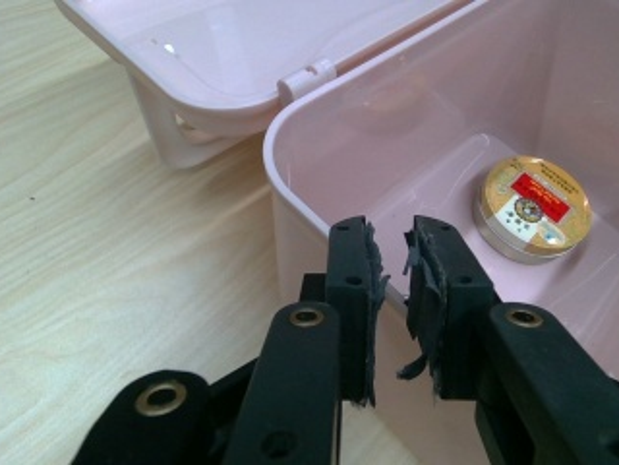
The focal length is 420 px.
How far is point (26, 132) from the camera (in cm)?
26.5
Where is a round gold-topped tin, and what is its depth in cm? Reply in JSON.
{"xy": [532, 206], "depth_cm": 25.9}
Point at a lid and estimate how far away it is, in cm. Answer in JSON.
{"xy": [215, 49], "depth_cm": 19.2}
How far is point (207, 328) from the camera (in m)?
0.222
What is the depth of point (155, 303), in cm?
22.4
